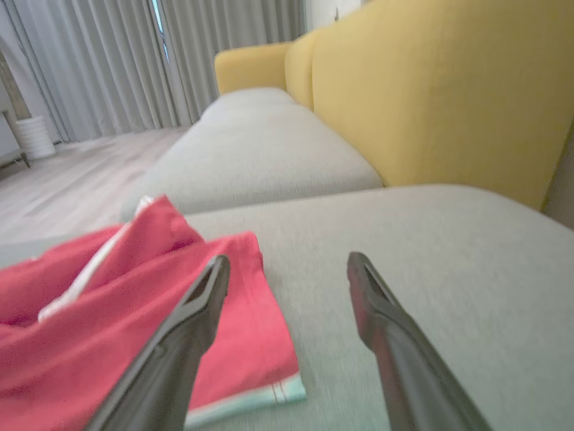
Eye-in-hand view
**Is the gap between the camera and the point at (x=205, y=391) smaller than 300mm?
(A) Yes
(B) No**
A

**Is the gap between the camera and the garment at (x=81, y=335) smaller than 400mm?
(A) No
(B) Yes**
B

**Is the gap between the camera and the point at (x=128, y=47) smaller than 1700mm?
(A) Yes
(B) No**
B

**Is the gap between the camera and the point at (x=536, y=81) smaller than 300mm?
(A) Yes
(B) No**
B

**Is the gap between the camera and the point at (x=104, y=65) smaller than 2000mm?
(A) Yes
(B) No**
B

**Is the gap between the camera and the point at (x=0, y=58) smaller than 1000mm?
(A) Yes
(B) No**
B

